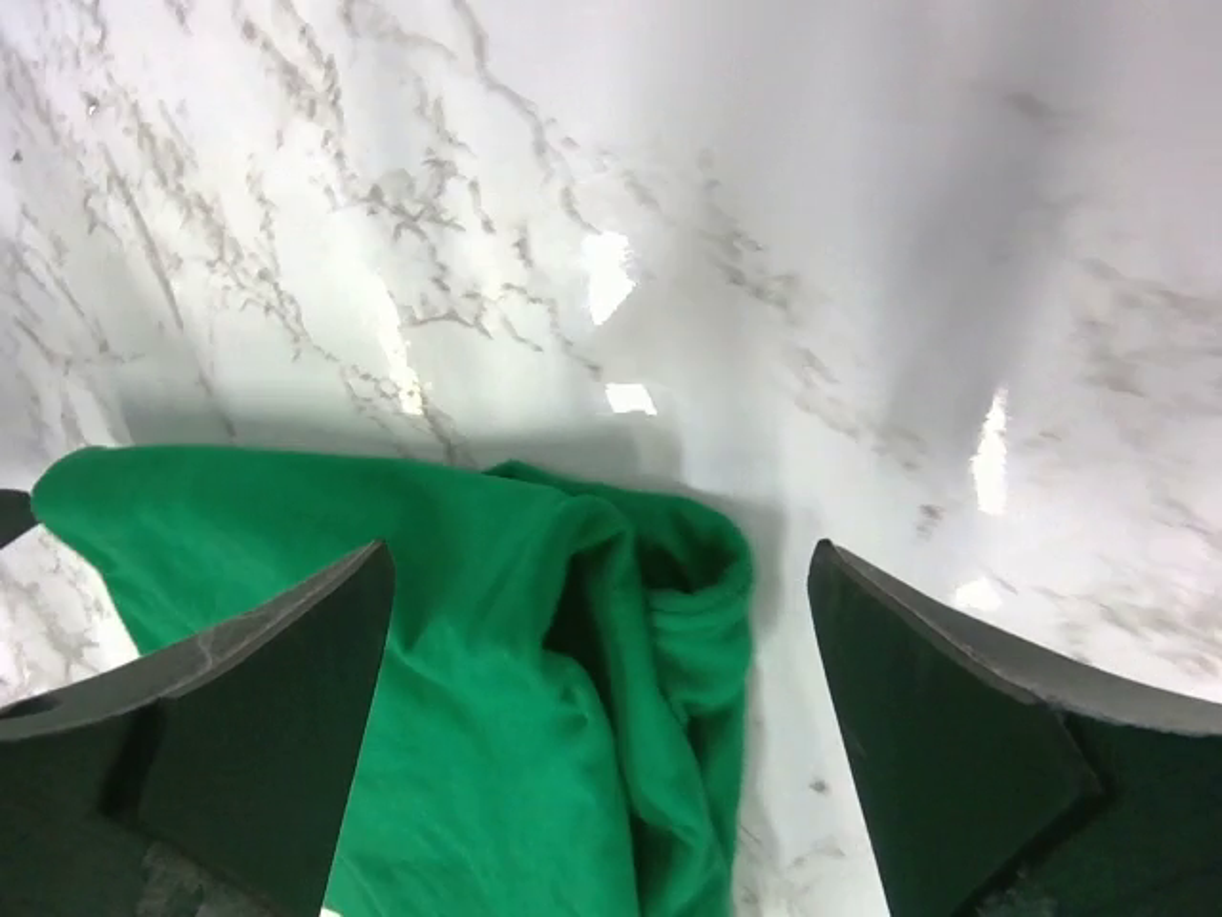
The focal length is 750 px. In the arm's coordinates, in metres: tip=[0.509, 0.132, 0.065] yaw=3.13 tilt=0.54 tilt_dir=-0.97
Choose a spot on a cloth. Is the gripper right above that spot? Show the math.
Cloth: at (548, 772)
Going straight down, the gripper lands at: (660, 466)
Gap right in the picture: about -0.017 m
Gap up in the picture: about -0.073 m
Picture right, in the arm's axes = (cos(yaw), sin(yaw)) = (cos(3.13), sin(3.13)) = (-1.000, 0.012)
Picture up, in the arm's axes = (-sin(yaw), cos(yaw)) = (-0.012, -1.000)
Move = gap right * picture right + gap up * picture up = -0.017 * (-1.000, 0.012) + (-0.073) * (-0.012, -1.000) = (0.018, 0.073) m
Target = tip + move = (0.509, 0.132) + (0.018, 0.073) = (0.527, 0.205) m
Distance to move = sqrt(0.018^2 + 0.073^2) = 0.075 m
Lined up (within 0.02 m)? 0.075 >= 0.02, so no
